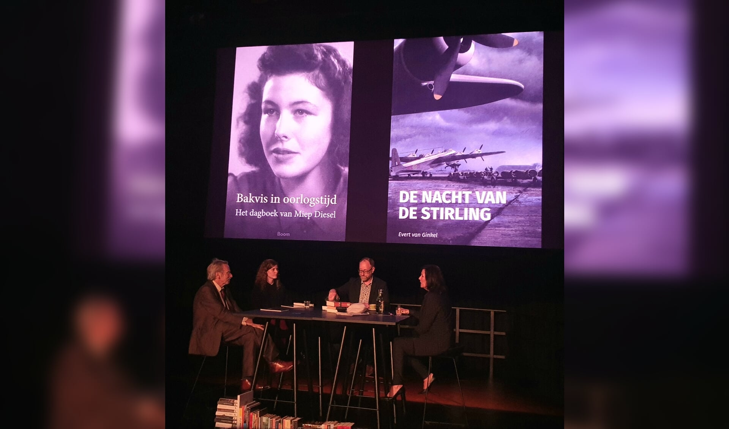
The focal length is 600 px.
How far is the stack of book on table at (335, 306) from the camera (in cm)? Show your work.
Edge pixels: (322, 308), (351, 303)
Real size ≈ 24.8 cm
Size in the image = sqrt((351 - 322)^2 + (308 - 303)^2) = 29 px
Distance = focal length * real size / size in the image = 600 * 24.8 / 29 = 513.1 cm
